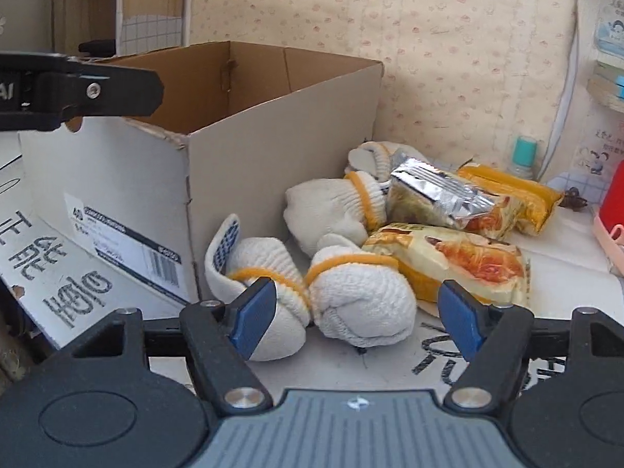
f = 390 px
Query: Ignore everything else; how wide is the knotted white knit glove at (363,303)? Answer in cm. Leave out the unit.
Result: 6.4
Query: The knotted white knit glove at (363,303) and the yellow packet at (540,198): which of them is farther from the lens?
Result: yellow packet
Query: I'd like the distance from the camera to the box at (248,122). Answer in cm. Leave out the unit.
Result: 21.0
